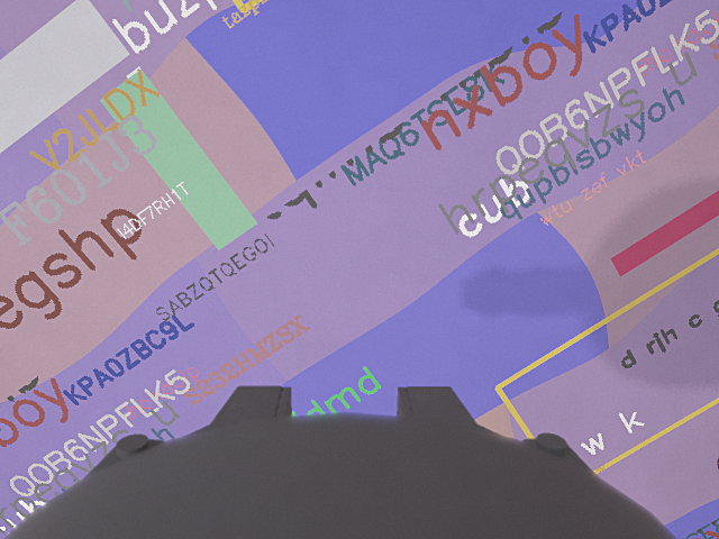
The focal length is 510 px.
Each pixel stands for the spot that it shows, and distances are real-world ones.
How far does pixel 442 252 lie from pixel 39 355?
144 millimetres

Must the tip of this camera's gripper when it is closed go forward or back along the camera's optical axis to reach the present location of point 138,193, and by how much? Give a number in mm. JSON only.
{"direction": "forward", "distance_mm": 59}

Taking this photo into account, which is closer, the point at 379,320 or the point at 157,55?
the point at 157,55

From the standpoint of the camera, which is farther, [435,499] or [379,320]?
[379,320]

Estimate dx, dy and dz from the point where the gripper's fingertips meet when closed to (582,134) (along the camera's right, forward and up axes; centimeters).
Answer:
(7.7, 6.3, 7.3)

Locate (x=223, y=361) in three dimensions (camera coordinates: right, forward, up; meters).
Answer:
(-0.049, 0.182, -0.033)

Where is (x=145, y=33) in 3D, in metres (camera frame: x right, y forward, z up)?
(-0.063, 0.152, 0.070)

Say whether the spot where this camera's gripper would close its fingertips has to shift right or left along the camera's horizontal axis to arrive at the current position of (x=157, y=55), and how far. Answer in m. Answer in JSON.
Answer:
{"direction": "left", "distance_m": 0.057}

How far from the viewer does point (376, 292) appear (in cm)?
17.9

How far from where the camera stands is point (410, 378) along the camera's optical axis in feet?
0.62

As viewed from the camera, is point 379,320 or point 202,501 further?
point 379,320

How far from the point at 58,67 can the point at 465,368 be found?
0.17m

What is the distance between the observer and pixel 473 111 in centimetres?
16.4

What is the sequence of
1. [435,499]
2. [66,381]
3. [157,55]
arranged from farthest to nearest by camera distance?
1. [66,381]
2. [157,55]
3. [435,499]

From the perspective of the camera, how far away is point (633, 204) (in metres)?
0.18

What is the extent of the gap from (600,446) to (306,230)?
5.69 inches

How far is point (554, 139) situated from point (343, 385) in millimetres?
112

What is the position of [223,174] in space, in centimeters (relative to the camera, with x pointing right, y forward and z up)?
(-4.4, 16.4, 3.1)

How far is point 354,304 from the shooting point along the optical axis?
0.18 metres

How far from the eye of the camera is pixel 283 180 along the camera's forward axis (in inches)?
6.54

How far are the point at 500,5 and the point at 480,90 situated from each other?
2.5 cm

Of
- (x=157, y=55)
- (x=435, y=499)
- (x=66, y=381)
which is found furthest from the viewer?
(x=66, y=381)

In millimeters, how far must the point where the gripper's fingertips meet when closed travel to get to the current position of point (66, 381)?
126

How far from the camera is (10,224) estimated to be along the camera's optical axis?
0.16m

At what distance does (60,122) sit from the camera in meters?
0.16

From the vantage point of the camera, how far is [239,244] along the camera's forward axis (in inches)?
6.73

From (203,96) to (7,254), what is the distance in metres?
0.08
